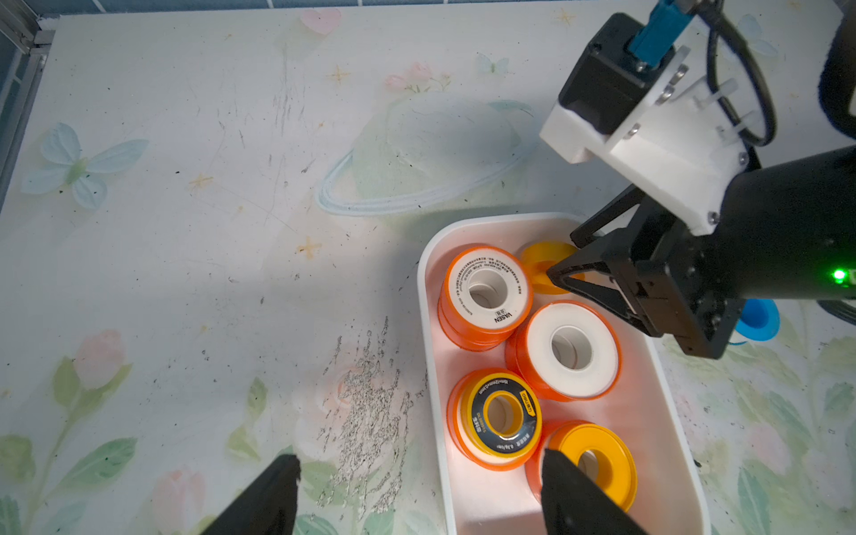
What lateral correction lines the TCP up with the printed orange roll @ (491, 409), in inches? Format: JSON Use signs: + is left.
Answer: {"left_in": -2.2}
What is the remaining forward travel for the fingers to reach the printed orange roll @ (491, 409), in inches? Format: JSON
Answer: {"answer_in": 4.0}
How far must the arm move sideways so the gripper is aligned with the white-faced orange roll @ (486, 292), in inches? Format: JSON Use signs: + is left.
Answer: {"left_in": -2.3}
What is the projected distance from the fingertips to the white-faced orange roll @ (486, 292) along the approach direction, in inches? Format: JSON
Answer: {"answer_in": 6.4}
